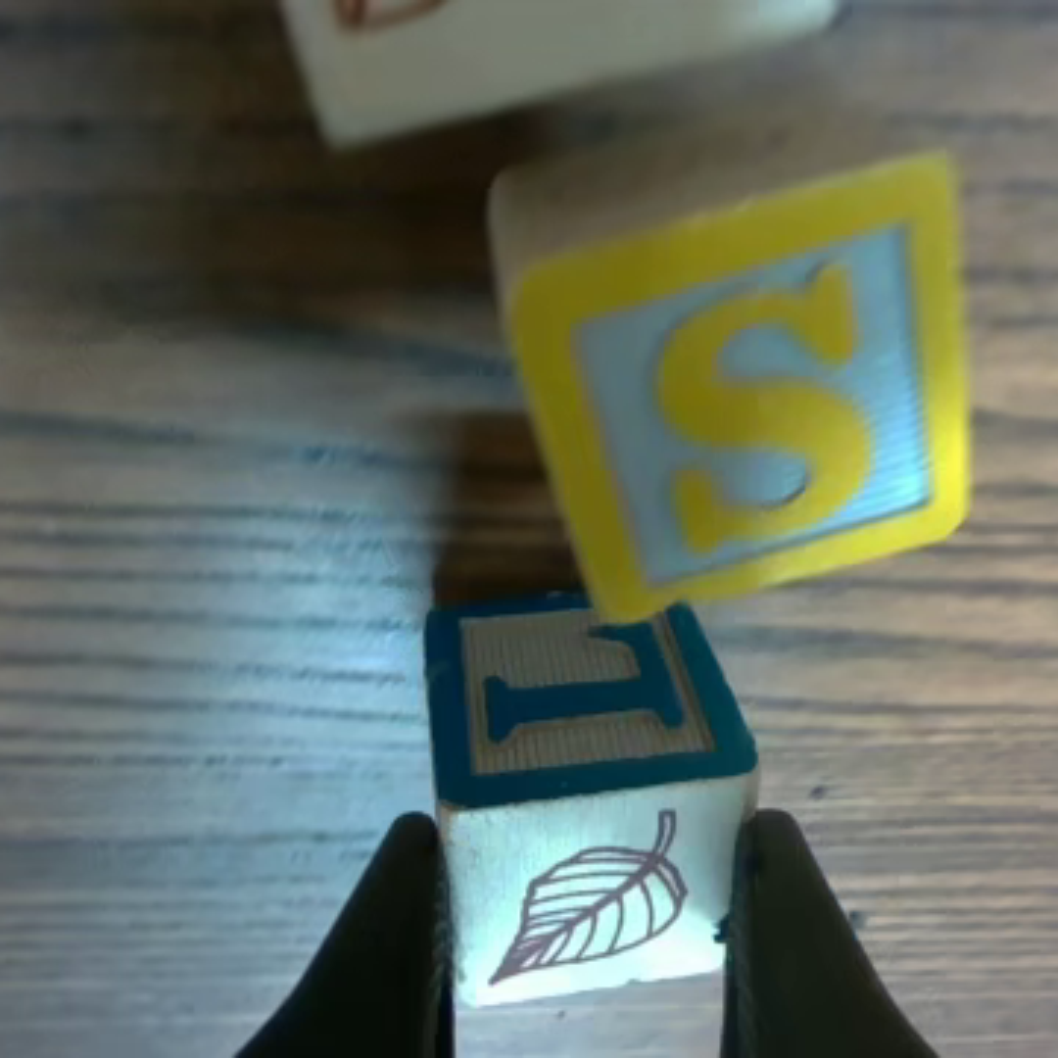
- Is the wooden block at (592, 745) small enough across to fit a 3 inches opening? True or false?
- True
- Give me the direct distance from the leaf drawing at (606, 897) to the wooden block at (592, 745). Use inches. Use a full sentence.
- The actual distance between the leaf drawing at (606, 897) and the wooden block at (592, 745) is close to 0.5 inches.
